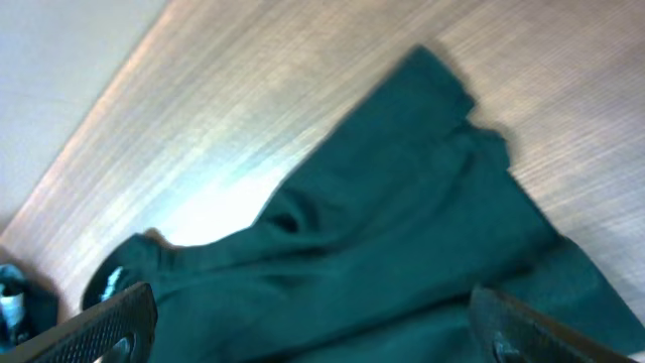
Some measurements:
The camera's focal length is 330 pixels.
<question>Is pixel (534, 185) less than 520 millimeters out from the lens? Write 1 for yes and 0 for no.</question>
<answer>1</answer>
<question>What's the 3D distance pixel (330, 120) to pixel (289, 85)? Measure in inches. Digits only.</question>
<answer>2.2</answer>
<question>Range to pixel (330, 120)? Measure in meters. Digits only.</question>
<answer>0.298</answer>
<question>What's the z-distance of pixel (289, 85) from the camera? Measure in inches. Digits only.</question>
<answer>12.5</answer>
